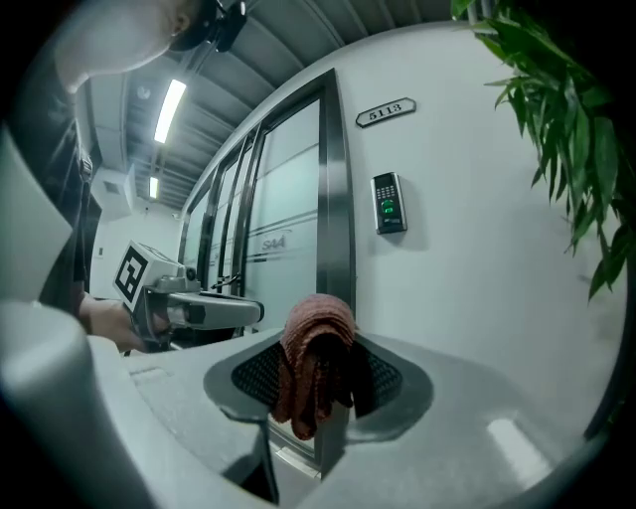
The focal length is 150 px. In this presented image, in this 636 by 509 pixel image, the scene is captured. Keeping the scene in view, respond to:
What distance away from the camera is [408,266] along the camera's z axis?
37.3 centimetres

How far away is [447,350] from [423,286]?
181 millimetres

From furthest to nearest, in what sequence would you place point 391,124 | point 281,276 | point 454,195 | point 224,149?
point 224,149, point 281,276, point 391,124, point 454,195

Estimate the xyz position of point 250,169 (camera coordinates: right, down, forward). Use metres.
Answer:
(-0.529, -0.653, 1.012)

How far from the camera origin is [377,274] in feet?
1.374

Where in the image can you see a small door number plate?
(387, 111)

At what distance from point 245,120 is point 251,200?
67.44 inches

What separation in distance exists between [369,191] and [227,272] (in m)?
1.023

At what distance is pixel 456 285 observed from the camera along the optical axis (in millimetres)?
295

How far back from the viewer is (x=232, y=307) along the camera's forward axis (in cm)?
13.8

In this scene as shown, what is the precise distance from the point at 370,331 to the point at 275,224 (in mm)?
699

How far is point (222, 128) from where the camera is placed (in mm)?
1736

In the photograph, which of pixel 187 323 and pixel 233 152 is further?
pixel 233 152

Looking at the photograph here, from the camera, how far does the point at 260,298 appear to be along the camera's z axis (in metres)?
0.800

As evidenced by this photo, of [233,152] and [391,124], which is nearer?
[391,124]

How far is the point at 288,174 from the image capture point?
2.741 ft

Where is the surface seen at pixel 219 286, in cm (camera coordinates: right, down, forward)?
(-70.4, 22.8, 92.9)

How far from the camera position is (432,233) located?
0.349m
